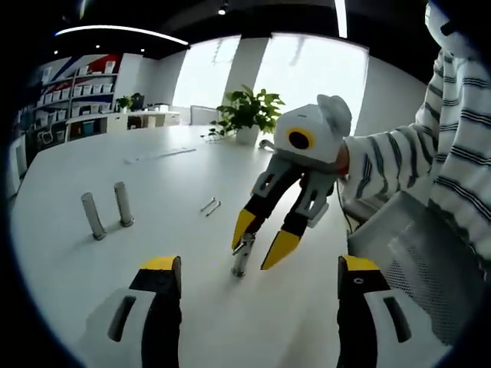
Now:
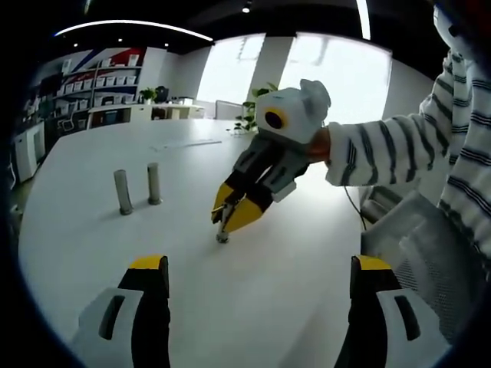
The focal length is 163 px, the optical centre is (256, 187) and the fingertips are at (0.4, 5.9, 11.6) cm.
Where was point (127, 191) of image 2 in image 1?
[97, 216]
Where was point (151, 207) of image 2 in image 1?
[124, 229]
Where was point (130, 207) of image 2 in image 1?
[103, 231]
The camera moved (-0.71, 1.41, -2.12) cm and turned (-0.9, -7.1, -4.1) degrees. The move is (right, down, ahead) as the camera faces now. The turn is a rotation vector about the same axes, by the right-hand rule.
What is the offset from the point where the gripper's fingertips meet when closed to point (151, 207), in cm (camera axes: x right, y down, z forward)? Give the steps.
In image 1: (124, 229)
Lens distortion: too large to triangulate
Estimated depth ≈ 21.7 cm
Right of the camera ≈ -16.5 cm
Down from the camera ≈ 3.1 cm
From the fingertips = (right, down, depth) - fingertips = (-16.5, 3.1, 21.7) - (0.4, 5.9, 11.6) = (-16.9, -2.8, 10.1) cm
If I closed now, would that point be between the fingertips? no
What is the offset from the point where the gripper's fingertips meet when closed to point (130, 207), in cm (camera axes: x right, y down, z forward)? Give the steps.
In image 1: (103, 231)
Lens distortion: too large to triangulate
Estimated depth ≈ 19.1 cm
Right of the camera ≈ -18.9 cm
Down from the camera ≈ 2.9 cm
From the fingertips = (right, down, depth) - fingertips = (-18.9, 2.9, 19.1) - (0.4, 5.9, 11.6) = (-19.3, -3.0, 7.5) cm
If I closed now, would that point be between the fingertips? no
